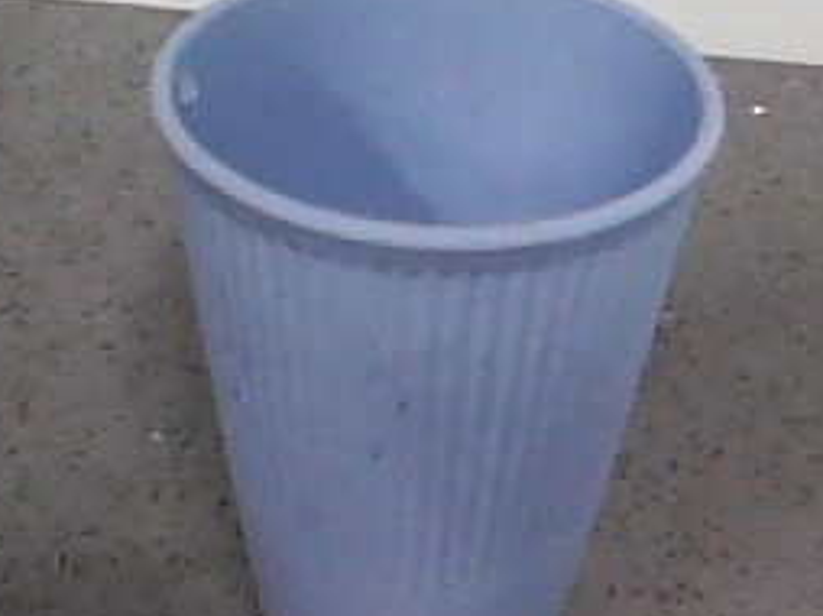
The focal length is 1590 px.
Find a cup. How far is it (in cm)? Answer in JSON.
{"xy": [432, 309], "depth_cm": 20.5}
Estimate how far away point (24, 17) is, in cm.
46.7
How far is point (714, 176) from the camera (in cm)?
41.4
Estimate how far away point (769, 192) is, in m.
0.410
